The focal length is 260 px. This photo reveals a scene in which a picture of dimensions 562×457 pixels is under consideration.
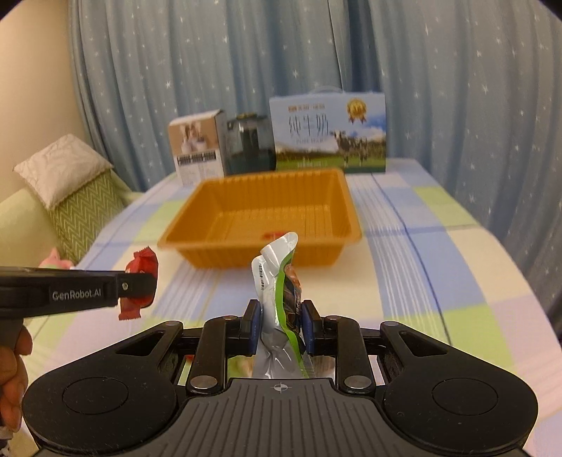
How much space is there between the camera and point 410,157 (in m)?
0.74

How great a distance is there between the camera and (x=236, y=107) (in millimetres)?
868

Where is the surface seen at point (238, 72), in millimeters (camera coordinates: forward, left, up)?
(796, 151, 615)

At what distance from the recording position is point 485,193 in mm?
666

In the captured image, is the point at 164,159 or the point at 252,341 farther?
the point at 164,159

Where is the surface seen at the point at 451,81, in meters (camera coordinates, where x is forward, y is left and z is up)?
(0.540, -0.502, 0.474)

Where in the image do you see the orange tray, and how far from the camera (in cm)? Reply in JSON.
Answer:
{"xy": [234, 256], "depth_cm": 34.9}

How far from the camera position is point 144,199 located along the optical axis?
655mm

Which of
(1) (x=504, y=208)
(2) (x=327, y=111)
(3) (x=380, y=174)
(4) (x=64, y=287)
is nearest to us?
(4) (x=64, y=287)

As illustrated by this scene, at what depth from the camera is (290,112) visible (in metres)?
0.56

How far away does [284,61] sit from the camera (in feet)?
2.49

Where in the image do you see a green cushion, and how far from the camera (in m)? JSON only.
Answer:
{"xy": [84, 207], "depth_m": 0.993}

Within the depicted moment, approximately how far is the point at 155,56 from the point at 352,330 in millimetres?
1264

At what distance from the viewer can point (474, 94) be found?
1.731ft

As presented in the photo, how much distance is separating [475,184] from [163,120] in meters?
1.31

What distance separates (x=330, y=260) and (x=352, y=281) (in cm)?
4.2

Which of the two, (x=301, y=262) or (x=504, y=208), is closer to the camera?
(x=301, y=262)

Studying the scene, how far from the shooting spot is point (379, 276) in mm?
331

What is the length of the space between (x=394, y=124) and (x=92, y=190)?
132.2 centimetres
